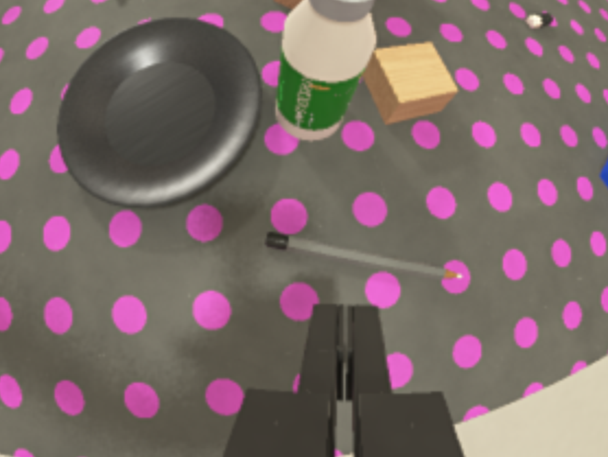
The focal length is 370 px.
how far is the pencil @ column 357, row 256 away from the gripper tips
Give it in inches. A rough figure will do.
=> 3 in
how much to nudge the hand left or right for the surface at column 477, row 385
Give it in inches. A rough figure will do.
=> 3 in right
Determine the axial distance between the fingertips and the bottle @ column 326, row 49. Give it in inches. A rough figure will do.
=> 2 in
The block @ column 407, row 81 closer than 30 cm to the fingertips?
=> Yes
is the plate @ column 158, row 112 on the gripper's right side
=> No
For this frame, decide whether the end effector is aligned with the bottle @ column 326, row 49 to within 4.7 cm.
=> No
